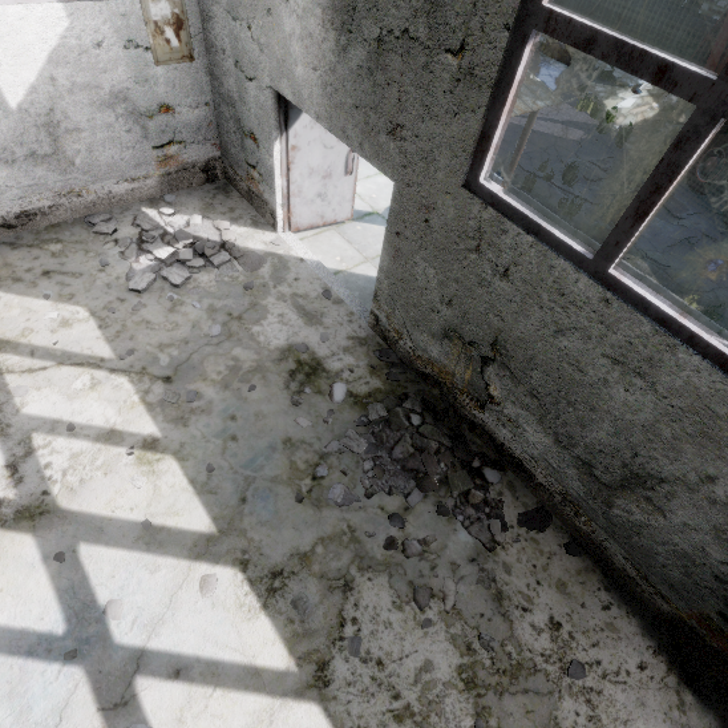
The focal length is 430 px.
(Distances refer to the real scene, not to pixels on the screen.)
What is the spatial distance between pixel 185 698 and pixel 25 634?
1.45 m

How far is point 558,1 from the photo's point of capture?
1931cm

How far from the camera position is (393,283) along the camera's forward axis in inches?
204

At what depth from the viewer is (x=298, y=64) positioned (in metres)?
4.75

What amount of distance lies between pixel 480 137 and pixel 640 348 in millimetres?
2068

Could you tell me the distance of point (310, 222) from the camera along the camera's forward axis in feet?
23.7

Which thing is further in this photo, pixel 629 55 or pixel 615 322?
pixel 615 322

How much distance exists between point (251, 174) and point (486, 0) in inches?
191

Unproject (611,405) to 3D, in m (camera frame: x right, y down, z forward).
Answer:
(2.08, 0.35, 3.50)

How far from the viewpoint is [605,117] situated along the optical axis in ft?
36.7

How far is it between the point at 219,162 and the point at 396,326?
4.72 metres

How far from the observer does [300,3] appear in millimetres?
4295

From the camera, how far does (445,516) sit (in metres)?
4.59

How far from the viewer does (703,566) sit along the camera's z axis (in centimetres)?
349

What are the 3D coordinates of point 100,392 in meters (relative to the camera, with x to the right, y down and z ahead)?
(-3.05, 0.33, 5.01)

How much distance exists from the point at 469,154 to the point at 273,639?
14.8 feet

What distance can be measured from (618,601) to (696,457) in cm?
208

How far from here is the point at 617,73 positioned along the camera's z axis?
14.6m

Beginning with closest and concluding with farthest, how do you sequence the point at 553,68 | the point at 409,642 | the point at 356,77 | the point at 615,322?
the point at 615,322, the point at 409,642, the point at 356,77, the point at 553,68

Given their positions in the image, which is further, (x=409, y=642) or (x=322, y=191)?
(x=322, y=191)

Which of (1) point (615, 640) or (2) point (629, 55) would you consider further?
(1) point (615, 640)

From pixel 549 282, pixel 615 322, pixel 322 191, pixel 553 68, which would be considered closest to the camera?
pixel 615 322

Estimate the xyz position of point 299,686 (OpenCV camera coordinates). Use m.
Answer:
(-0.54, 2.73, 3.60)
